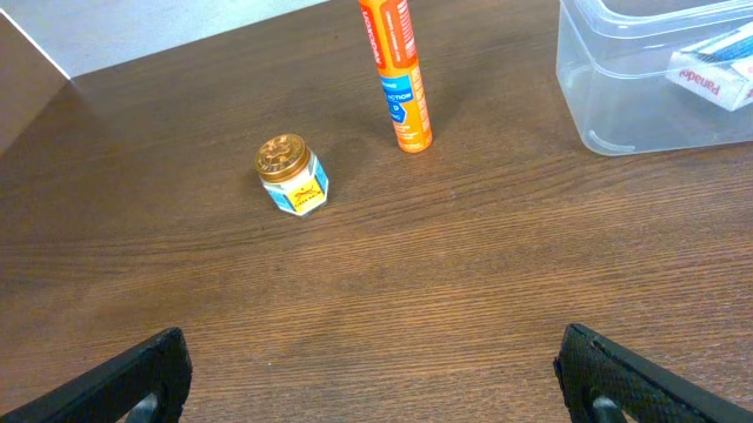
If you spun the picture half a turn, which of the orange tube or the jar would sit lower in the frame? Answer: the orange tube
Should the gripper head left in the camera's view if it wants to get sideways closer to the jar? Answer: yes
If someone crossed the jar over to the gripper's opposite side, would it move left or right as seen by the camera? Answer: right
